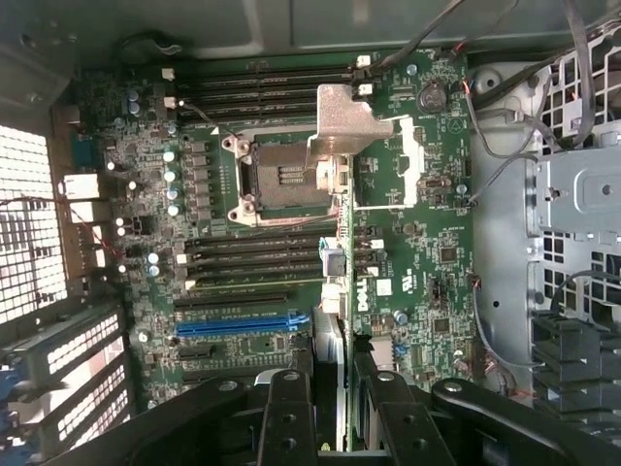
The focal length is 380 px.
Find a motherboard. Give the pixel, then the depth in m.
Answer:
(428, 243), 0.308 m

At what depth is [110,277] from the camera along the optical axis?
0.987 ft

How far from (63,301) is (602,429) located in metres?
0.37

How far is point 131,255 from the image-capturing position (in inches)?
11.45

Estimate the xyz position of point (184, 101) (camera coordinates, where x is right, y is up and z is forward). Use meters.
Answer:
(-0.095, 0.104, 0.289)

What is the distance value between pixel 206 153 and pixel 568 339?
0.28m

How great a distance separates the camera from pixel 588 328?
24.2 cm

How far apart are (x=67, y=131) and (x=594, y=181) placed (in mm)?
354

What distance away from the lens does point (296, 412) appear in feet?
0.28

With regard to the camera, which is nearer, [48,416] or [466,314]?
[48,416]

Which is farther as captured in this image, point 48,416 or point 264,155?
point 264,155

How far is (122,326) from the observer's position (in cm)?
30.3

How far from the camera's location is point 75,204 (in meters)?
0.27

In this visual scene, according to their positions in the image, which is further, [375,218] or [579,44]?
[375,218]

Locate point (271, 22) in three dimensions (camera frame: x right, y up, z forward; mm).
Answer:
(-25, 139, 245)

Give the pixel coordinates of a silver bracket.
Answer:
[343,121]

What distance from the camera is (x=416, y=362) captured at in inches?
12.46

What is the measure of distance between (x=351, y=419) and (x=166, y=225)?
227mm

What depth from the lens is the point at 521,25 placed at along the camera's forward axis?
27.2 centimetres
